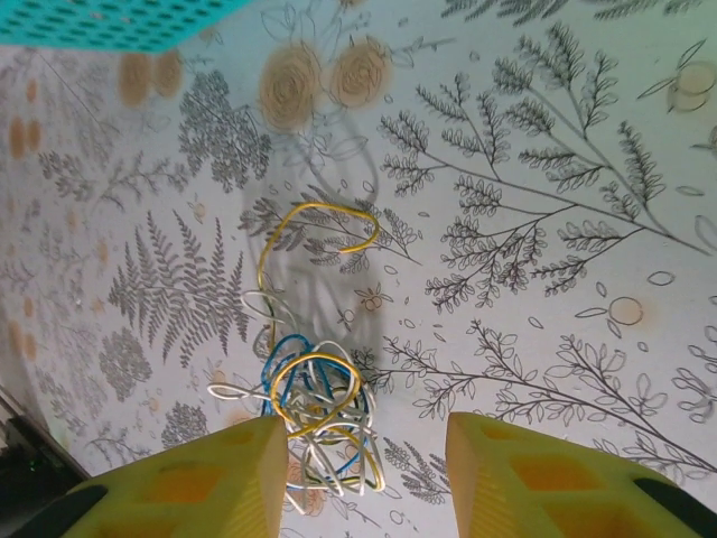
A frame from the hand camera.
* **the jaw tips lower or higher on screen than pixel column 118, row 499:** higher
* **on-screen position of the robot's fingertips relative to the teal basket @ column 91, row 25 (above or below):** below
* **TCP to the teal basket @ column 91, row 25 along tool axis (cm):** 15.8
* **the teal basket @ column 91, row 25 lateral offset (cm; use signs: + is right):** -12.4
